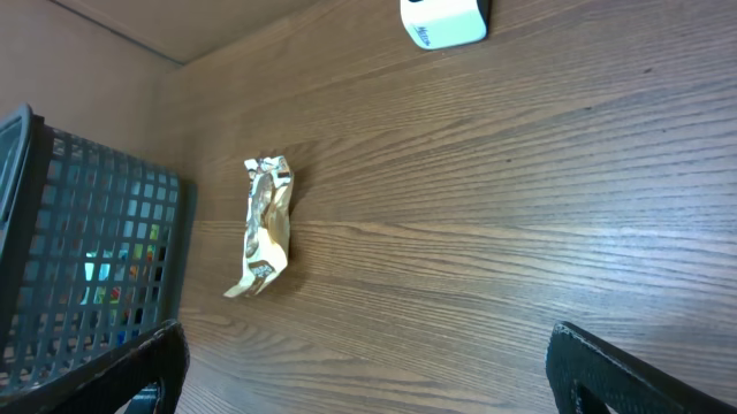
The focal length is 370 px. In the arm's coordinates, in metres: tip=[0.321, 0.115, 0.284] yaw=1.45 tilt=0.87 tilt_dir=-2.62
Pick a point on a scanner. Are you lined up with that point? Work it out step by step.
Scanner: pixel (443, 21)
Spot straight below the gripper: (558, 307)
Error right in the picture ≈ -0.077 m
Error up in the picture ≈ 0.299 m
Picture right, in the arm's axes = (cos(yaw), sin(yaw)) = (cos(1.45), sin(1.45)) = (0.121, 0.993)
Picture up, in the arm's axes = (-sin(yaw), cos(yaw)) = (-0.993, 0.121)
Move = error right × picture right + error up × picture up = -0.077 × (0.121, 0.993) + 0.299 × (-0.993, 0.121) = (-0.306, -0.040) m
Target = tip + move = (0.321, 0.115) + (-0.306, -0.040) = (0.015, 0.075) m
Length of the move = √((-0.306)² + (-0.040)²) = 0.309 m
Lined up (within 0.02 m)? 0.309 ≥ 0.02, so no
